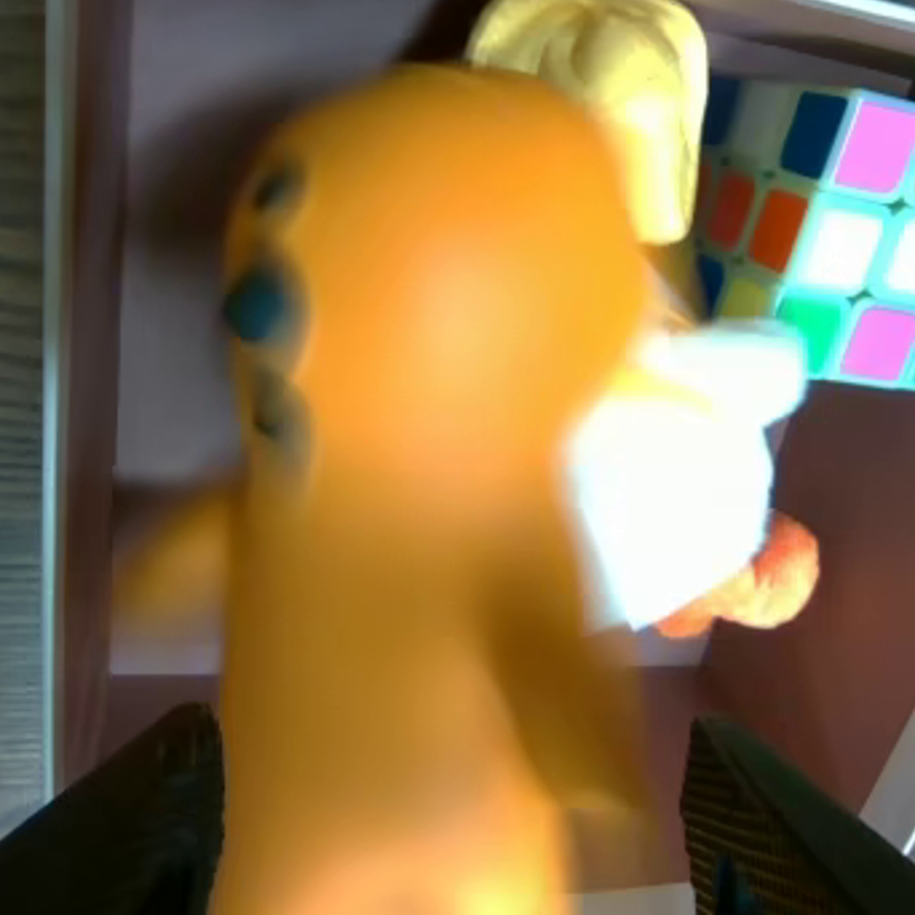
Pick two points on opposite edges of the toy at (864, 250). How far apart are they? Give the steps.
Real size ≈ 5.5 cm
Edge pixels: (838, 378), (896, 101)
Apparent size = √((896 - 838)² + (378 - 101)²) = 283 px
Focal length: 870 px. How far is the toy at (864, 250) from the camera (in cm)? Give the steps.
Distance from the camera = focal length × real size / apparent size = 870 × 5.5 / 283 = 16.9 cm
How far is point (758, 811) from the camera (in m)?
0.072
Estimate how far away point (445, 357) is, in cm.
12.4
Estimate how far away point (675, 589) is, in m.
0.182
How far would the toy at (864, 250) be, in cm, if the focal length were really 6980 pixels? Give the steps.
Distance from the camera = focal length × real size / apparent size = 6980 × 5.5 / 283 = 135.7 cm
